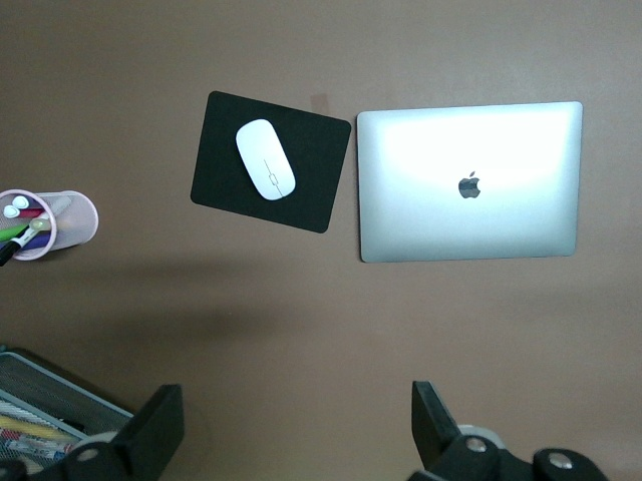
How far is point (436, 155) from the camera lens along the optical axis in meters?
0.53

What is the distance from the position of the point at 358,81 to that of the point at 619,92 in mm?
349

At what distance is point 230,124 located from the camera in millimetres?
547

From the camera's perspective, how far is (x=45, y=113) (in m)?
0.56

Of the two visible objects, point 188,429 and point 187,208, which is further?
point 188,429

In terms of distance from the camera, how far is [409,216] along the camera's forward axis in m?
0.55

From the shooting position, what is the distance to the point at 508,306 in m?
0.57

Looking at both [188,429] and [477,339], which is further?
[188,429]

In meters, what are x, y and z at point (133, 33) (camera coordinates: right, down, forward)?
(-0.264, -0.294, 0.535)

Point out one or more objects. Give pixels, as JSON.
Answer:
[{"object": "wire tray", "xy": [46, 411]}]

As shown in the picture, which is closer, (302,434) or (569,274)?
(569,274)

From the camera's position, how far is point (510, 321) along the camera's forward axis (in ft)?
1.87

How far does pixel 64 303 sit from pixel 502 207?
67.1 cm

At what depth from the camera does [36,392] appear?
1.924ft

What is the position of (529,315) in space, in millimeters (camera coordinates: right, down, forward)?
(301, 103, 568)

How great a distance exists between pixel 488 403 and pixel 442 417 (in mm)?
551

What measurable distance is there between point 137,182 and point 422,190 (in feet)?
1.35

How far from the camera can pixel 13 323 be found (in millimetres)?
609
